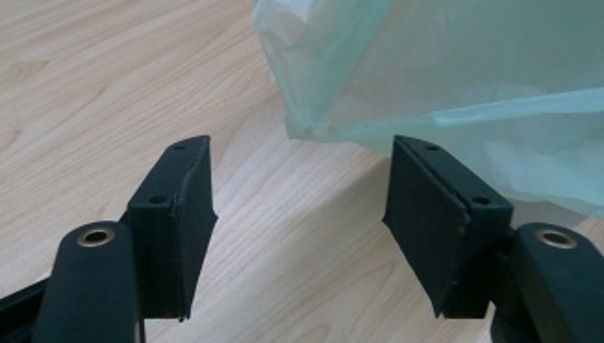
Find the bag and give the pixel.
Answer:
(480, 52)

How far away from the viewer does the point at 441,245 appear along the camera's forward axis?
0.284 feet

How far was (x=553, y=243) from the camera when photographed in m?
0.073

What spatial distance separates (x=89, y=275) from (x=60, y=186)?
8.08 inches

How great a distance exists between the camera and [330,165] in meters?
0.251

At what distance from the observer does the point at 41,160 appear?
244 millimetres

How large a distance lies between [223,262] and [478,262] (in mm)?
152

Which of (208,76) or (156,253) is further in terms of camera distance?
(208,76)

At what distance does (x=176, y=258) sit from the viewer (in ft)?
0.256

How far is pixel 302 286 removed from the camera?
0.668ft

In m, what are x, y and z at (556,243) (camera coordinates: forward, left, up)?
(0.073, -0.044, -0.013)

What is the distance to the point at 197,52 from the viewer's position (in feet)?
1.036

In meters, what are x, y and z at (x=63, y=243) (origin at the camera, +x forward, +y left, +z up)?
(0.068, 0.042, -0.013)

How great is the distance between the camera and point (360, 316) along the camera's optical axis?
19.6 cm

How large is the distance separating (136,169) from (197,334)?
11.0 cm

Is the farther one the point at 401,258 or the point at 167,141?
the point at 167,141

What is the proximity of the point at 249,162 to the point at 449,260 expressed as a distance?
18.0 cm

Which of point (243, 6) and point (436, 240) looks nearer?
point (436, 240)
